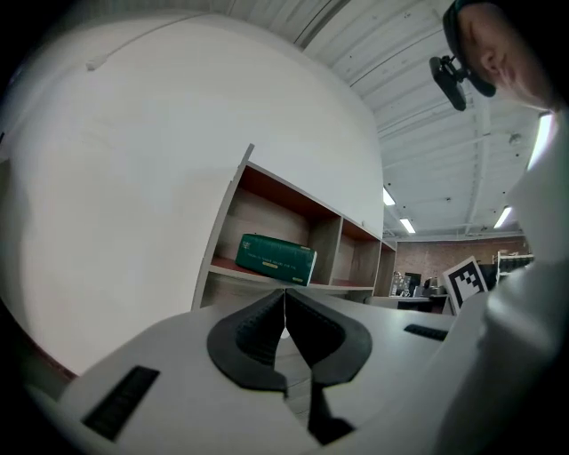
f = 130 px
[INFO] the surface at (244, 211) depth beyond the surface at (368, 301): 7 inches
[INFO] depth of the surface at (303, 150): 20 inches
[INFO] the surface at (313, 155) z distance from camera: 21 inches
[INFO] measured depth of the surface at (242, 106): 15 inches
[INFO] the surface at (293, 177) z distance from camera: 18 inches
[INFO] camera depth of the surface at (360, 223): 26 inches
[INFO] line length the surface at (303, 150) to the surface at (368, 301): 21 inches
